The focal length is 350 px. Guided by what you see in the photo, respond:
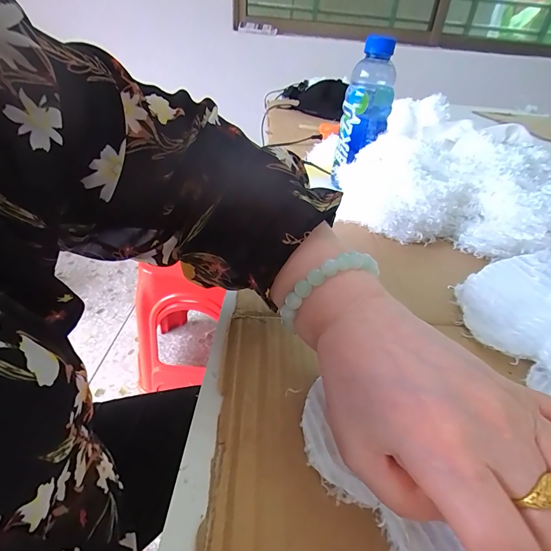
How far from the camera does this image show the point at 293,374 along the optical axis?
0.796ft

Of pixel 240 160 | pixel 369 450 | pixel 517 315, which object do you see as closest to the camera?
pixel 369 450

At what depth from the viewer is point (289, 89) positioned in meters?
1.477

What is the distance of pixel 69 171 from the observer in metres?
0.181

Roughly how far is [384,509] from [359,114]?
49.6 centimetres

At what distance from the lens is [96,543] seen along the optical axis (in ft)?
0.744

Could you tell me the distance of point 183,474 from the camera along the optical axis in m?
0.191

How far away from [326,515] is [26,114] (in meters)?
0.237

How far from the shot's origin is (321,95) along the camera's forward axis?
1.185 metres

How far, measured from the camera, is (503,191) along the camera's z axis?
0.412 meters

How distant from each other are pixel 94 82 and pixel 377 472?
0.787 feet

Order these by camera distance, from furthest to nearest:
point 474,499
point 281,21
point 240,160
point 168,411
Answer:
1. point 281,21
2. point 168,411
3. point 240,160
4. point 474,499

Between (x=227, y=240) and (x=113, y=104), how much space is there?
10.0 cm

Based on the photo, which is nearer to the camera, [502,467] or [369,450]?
[502,467]

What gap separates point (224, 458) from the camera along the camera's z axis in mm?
196

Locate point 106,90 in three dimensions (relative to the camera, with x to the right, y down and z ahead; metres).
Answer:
(-0.093, -0.102, 0.191)

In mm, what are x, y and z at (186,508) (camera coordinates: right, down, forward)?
(-46, 120, 179)

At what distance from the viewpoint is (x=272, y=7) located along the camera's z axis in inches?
86.49

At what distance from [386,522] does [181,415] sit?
1.195 ft

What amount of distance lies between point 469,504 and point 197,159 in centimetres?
22.2

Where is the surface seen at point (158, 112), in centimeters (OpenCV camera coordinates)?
(-7.3, -10.2, 21.5)

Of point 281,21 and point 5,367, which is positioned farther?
point 281,21

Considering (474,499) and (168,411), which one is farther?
(168,411)
